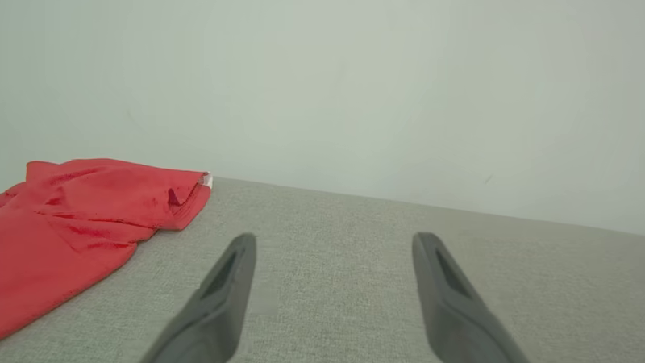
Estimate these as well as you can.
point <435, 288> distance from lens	8.2 cm
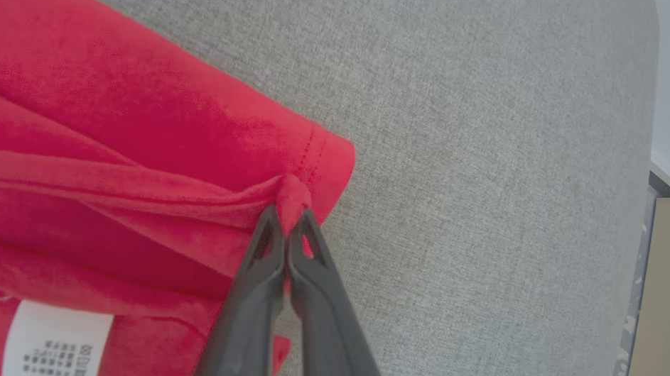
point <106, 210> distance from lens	10.1 cm
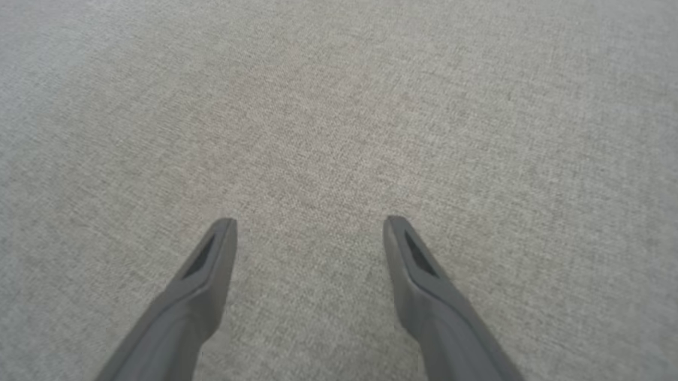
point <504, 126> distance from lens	13.9 cm
